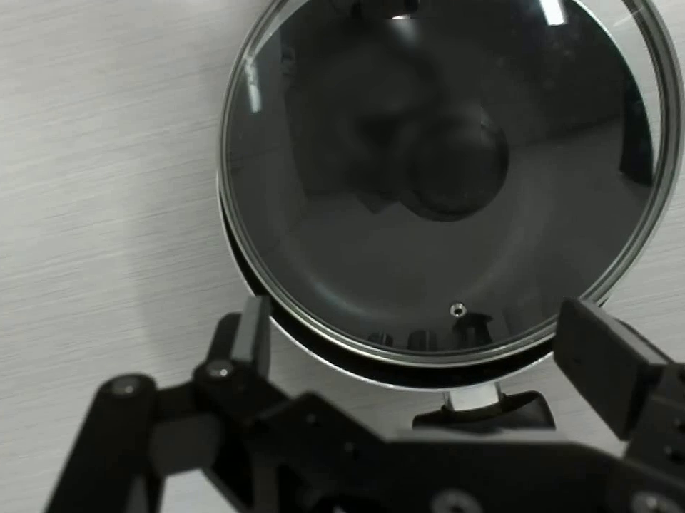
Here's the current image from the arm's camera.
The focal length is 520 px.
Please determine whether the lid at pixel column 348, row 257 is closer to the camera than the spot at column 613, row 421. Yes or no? No.
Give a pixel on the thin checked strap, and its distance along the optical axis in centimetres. Thin checked strap not found.
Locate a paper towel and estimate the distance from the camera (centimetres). Paper towel not visible.
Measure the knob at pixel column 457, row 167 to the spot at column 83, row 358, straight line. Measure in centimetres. 34.0
